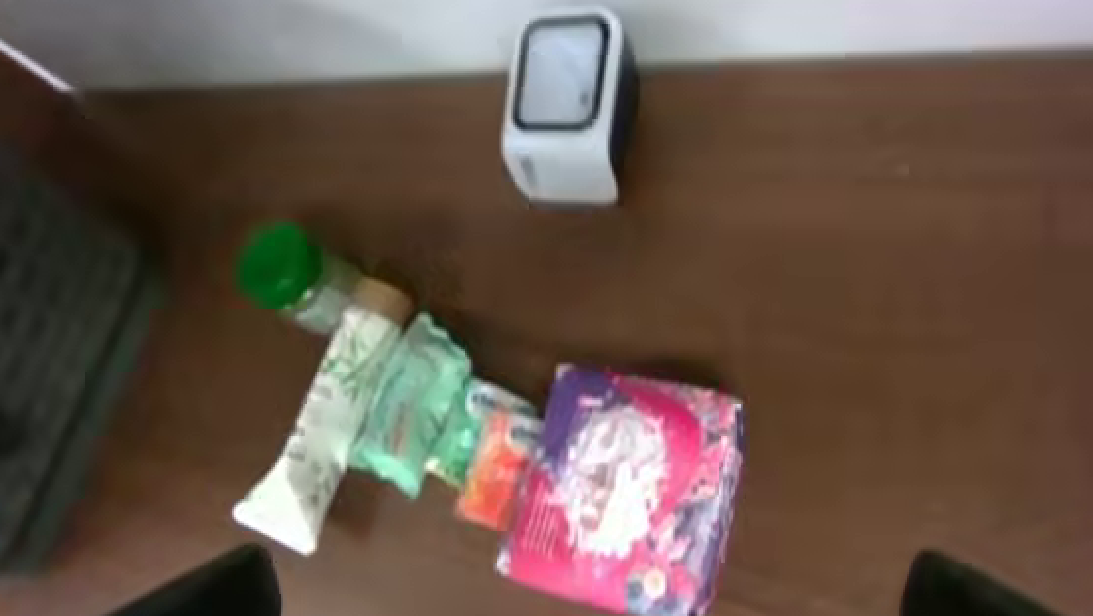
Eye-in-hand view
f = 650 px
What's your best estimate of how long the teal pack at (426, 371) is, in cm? Maybe 11.3 cm.
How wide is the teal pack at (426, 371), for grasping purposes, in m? 0.053 m wide.
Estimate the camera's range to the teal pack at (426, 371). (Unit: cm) Close to 46.2 cm.
